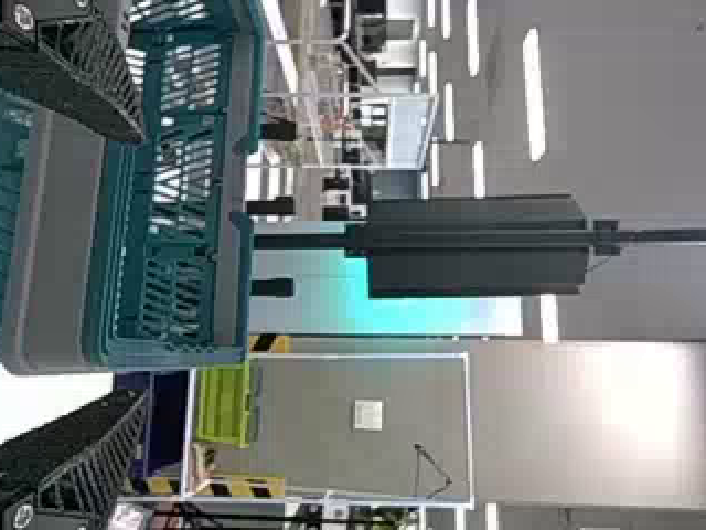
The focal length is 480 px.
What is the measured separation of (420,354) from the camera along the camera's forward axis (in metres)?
2.012

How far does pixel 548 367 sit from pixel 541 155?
2.772m

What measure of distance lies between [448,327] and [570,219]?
33.32 inches

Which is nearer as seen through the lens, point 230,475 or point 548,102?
point 230,475

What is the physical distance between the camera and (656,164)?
2658 mm

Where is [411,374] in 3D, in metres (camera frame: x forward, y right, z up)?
(2.181, 0.262, -0.494)

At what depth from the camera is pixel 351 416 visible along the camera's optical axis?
2157mm

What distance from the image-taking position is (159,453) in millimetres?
1866

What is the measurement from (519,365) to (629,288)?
1.200 metres

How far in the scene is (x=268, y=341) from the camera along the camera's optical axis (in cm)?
225.8

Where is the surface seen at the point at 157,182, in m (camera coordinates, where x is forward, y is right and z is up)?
(0.587, -0.244, 0.103)

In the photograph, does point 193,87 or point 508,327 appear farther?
point 508,327

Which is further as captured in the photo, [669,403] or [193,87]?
[669,403]

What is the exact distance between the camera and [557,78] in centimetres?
408.1

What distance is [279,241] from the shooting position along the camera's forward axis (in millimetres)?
1538

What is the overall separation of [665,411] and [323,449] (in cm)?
149.3

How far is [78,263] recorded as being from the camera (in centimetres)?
26.1

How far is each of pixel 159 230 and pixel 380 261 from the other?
1037 mm

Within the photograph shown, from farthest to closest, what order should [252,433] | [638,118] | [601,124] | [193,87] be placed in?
[601,124]
[638,118]
[252,433]
[193,87]

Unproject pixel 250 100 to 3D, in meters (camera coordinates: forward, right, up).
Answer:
(0.603, -0.131, 0.209)

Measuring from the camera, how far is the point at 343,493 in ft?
6.841

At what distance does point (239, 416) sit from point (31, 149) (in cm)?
175.7

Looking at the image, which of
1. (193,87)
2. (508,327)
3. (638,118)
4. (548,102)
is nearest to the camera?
(193,87)
